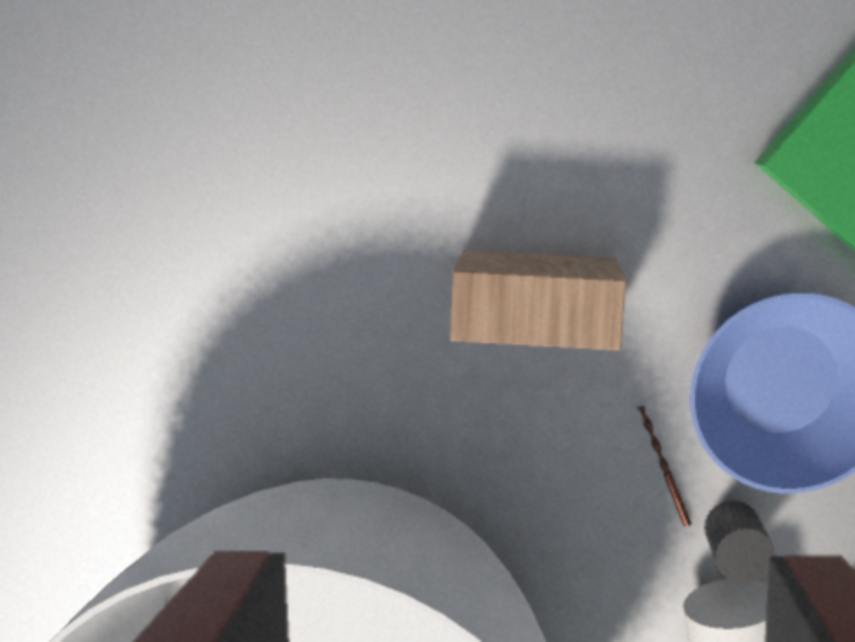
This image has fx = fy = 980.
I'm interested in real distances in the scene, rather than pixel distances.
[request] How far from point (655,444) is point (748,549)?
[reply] 6.3 cm
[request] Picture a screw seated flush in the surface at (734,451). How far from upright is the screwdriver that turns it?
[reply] 54 deg
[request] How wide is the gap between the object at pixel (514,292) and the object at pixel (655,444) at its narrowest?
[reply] 4.2 cm
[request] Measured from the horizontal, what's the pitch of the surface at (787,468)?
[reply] 54 deg
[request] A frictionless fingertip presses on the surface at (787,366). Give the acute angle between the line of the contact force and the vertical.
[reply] 0 deg
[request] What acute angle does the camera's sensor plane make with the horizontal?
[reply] 14 deg
